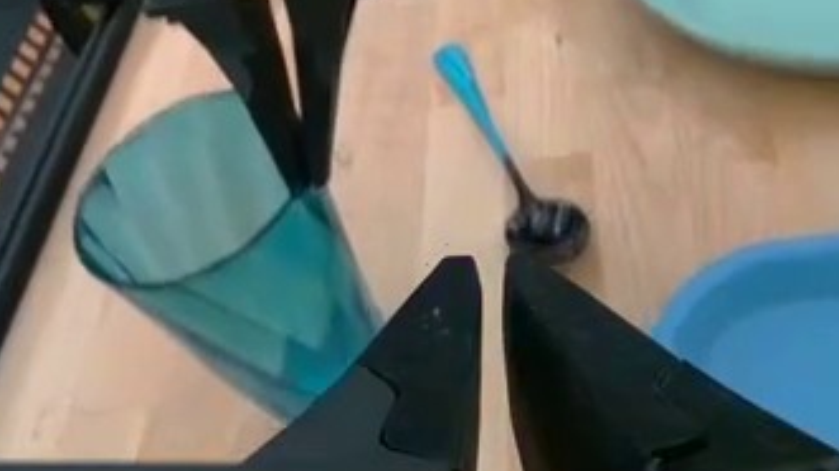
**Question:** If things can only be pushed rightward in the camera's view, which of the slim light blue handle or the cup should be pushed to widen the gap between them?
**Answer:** The slim light blue handle.

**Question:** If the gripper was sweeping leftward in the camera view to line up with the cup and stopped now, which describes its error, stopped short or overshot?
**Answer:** Stopped short.

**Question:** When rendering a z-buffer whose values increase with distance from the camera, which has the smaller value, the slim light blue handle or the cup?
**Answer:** The cup.

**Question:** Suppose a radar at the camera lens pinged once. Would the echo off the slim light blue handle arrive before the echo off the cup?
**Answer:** No.

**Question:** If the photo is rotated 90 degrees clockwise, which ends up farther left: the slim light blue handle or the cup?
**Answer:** The cup.

